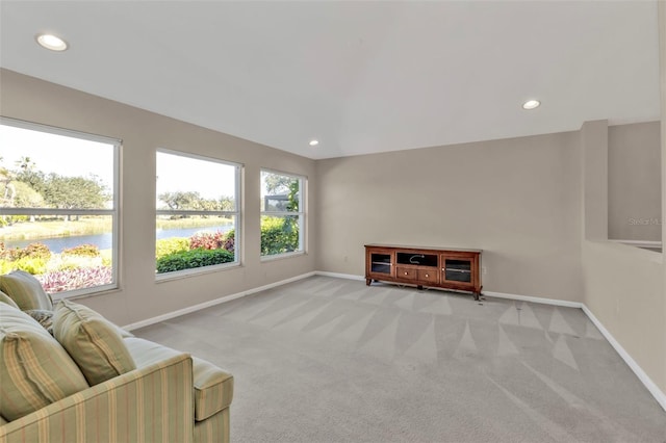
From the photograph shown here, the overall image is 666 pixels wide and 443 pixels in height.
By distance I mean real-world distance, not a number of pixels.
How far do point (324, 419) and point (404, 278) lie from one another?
132 inches

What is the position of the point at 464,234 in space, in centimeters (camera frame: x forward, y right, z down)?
(483, 214, 21)

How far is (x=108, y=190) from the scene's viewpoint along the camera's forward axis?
10.3 feet

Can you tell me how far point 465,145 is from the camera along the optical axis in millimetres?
4793

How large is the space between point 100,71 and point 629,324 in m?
4.97

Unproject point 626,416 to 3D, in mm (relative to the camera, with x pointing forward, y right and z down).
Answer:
(1852, 1831, 1215)

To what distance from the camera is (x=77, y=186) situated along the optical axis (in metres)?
2.93

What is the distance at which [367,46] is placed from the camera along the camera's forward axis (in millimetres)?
2314

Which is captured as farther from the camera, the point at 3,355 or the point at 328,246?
the point at 328,246

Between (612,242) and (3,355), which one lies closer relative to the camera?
(3,355)

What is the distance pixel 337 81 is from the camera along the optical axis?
2.86 m

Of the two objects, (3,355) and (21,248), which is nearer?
(3,355)

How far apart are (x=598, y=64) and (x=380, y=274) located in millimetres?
3766

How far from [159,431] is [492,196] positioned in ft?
15.8

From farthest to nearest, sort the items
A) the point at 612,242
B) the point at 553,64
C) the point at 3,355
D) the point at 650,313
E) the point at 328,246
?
1. the point at 328,246
2. the point at 612,242
3. the point at 553,64
4. the point at 650,313
5. the point at 3,355

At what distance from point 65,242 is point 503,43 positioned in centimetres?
425

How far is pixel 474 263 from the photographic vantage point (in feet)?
14.3

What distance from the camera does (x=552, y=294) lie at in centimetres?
419

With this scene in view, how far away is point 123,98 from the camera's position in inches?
120

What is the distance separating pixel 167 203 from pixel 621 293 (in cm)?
485

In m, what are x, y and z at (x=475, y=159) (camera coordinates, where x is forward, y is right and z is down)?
(4.72, 2.26, -0.98)

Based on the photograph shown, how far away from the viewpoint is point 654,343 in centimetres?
209

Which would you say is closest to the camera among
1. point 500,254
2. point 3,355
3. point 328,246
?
point 3,355
